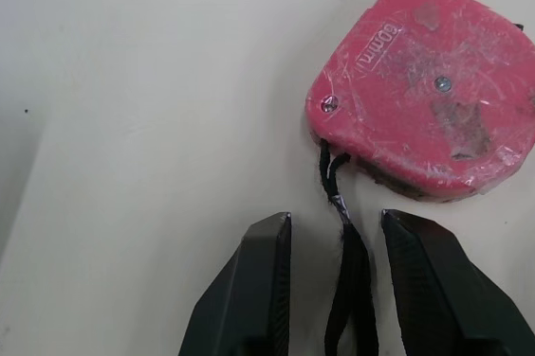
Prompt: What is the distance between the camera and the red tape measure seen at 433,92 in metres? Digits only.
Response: 0.098

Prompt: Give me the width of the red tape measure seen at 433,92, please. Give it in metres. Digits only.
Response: 0.057

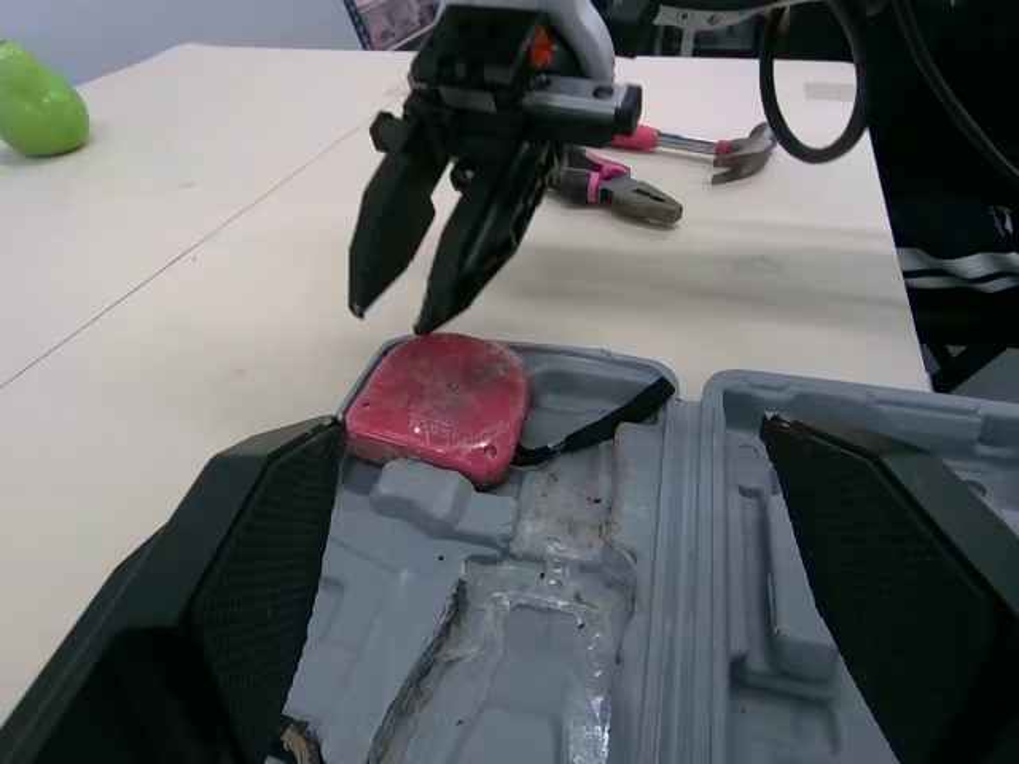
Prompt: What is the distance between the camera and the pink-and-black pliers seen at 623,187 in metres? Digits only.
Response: 0.376

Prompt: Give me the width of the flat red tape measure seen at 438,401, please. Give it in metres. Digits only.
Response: 0.061

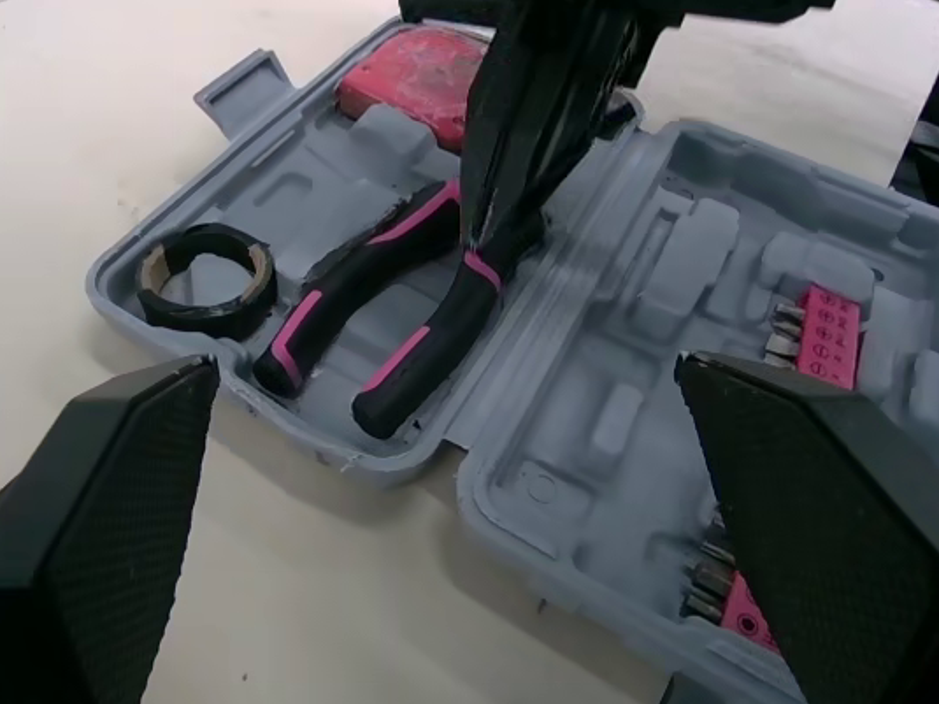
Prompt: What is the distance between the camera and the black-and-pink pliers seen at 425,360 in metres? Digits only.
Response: 0.187

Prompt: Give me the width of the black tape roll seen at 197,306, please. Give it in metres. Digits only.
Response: 0.043

